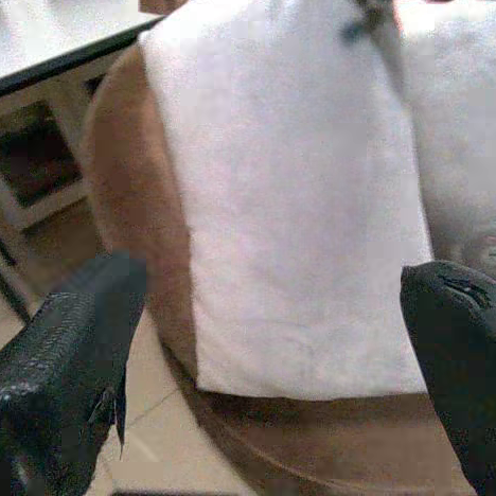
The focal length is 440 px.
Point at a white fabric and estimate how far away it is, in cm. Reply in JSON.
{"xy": [286, 119], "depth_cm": 34.3}
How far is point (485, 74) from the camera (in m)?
0.50
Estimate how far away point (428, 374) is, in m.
0.09
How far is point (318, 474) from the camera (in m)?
0.49
